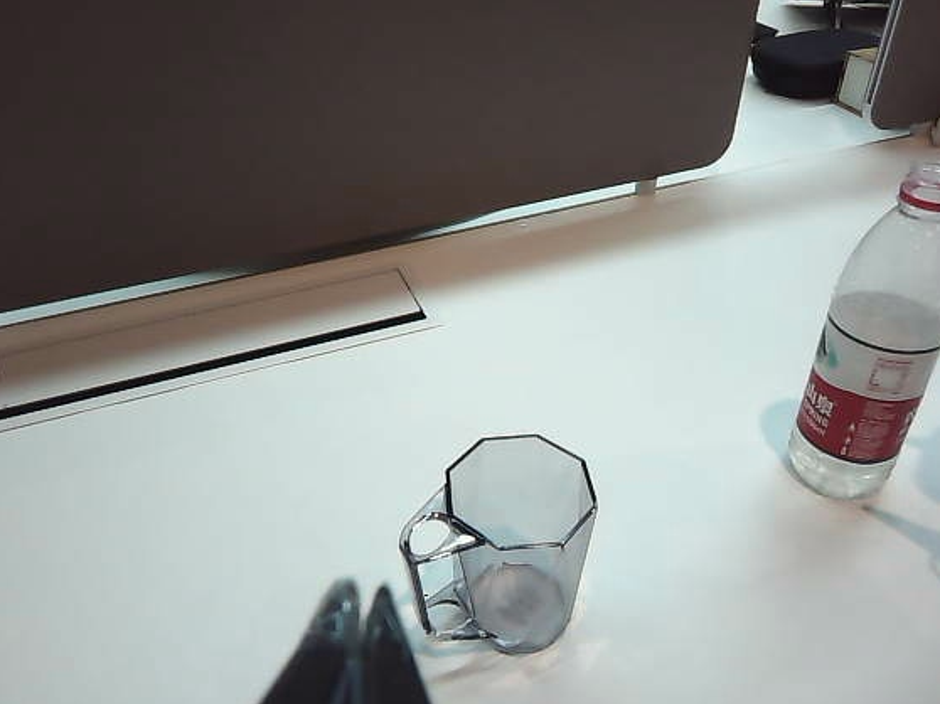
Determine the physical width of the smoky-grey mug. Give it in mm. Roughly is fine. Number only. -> 95
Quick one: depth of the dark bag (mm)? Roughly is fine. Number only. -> 1088
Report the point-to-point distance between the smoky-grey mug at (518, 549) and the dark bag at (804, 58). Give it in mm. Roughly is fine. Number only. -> 983
